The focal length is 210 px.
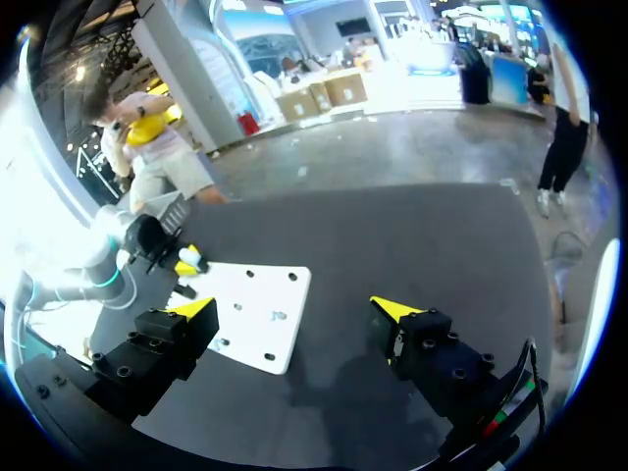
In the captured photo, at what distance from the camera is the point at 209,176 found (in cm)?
108.3

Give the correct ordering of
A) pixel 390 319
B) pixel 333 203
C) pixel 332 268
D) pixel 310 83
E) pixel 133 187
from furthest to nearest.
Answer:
pixel 310 83
pixel 133 187
pixel 333 203
pixel 332 268
pixel 390 319

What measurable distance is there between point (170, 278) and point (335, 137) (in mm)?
2152

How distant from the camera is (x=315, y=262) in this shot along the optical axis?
314 millimetres

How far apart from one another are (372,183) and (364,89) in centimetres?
177.3

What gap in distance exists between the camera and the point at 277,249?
0.36 meters

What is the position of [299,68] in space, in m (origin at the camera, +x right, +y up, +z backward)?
(-0.036, 2.703, -2.722)

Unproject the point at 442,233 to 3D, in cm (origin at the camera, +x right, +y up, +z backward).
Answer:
(20.4, -0.6, -25.4)

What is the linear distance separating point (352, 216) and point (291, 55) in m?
3.62

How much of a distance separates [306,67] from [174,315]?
150.12 inches

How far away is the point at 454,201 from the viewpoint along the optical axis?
275 mm

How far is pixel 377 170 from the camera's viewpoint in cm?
148.4

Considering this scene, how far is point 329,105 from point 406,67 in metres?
1.72

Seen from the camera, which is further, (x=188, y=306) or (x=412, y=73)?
(x=412, y=73)

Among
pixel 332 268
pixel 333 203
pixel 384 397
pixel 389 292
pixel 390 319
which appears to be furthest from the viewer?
pixel 333 203

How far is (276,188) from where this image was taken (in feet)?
6.02

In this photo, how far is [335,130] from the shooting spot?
7.442ft

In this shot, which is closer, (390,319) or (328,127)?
(390,319)

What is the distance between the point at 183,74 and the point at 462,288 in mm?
3811

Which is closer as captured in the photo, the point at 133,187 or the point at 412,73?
the point at 133,187

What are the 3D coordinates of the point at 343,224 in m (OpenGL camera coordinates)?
(0.070, 0.008, -0.342)

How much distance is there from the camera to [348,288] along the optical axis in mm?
264

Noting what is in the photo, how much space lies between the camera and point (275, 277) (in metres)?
0.32
